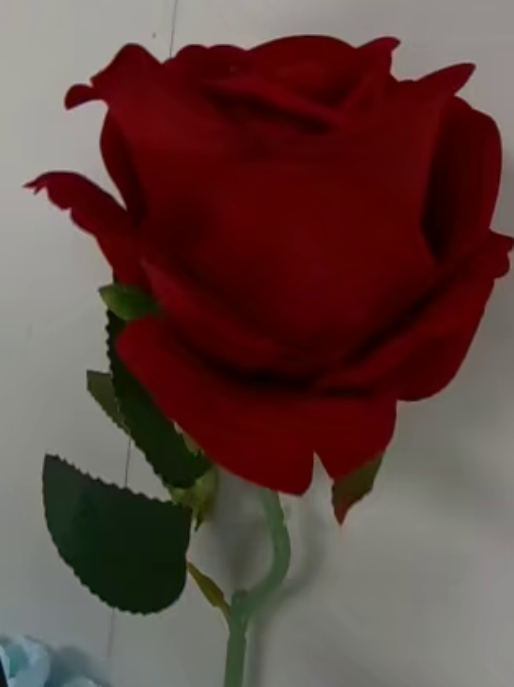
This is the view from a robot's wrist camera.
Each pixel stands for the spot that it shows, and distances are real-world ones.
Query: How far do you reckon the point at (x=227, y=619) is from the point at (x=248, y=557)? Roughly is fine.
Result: roughly 2 cm
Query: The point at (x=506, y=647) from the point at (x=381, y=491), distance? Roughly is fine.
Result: ~5 cm
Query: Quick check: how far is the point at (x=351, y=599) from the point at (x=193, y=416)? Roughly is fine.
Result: They're about 9 cm apart.
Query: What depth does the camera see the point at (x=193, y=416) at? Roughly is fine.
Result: Roughly 11 cm from the viewpoint.
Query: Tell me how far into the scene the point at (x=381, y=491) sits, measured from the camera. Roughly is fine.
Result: Estimated at 17 cm.
